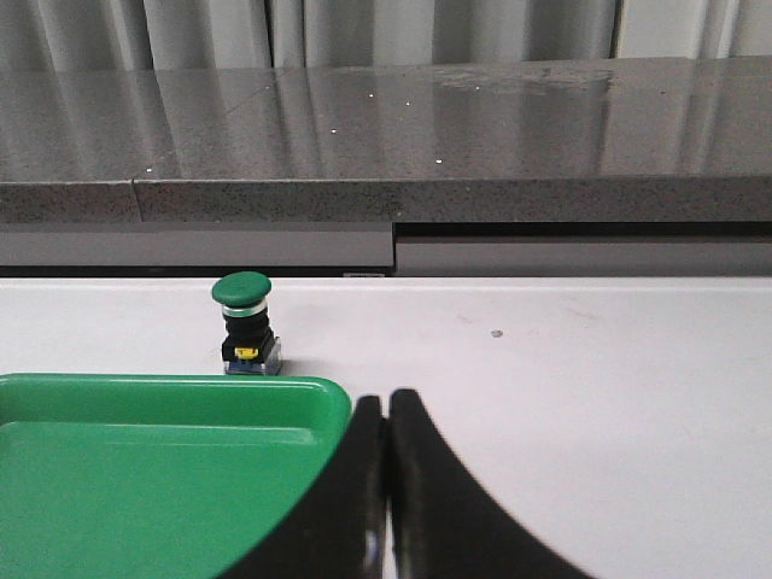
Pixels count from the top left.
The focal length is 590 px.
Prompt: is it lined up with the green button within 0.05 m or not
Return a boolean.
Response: false

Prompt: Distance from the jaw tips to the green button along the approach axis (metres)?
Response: 0.262 m

